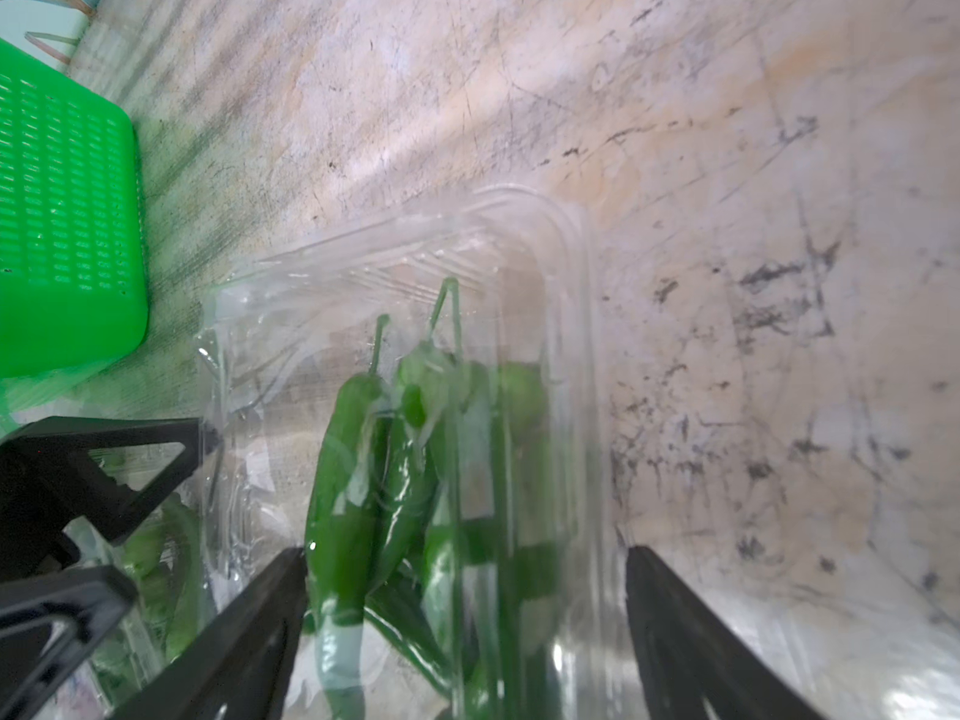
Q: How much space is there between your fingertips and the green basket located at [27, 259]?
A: Estimated at 34 centimeters.
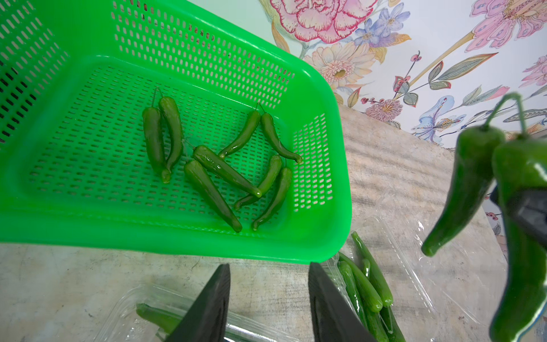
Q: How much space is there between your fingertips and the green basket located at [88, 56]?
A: Estimated at 33 centimeters.
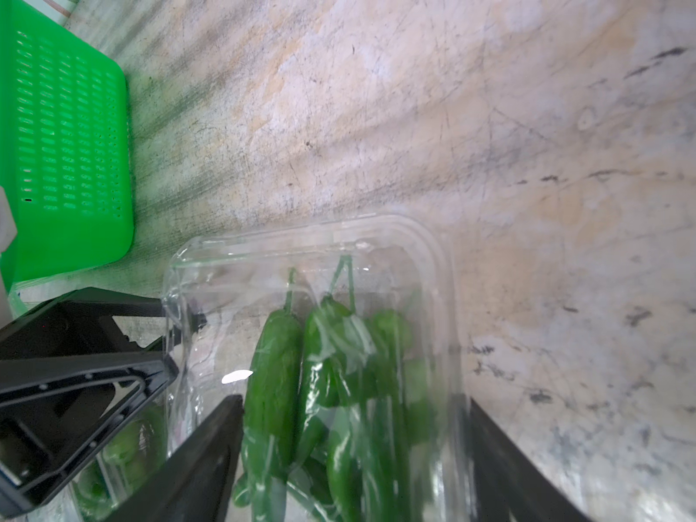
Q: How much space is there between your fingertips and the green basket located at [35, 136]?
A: Estimated at 31 centimeters.
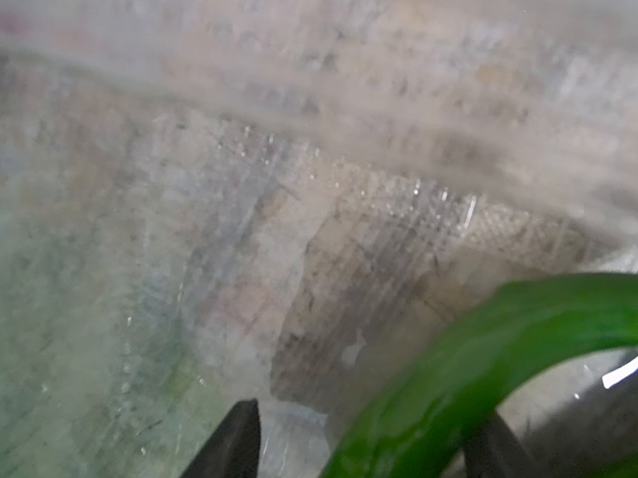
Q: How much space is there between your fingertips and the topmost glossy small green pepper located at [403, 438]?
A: Estimated at 2 centimeters.
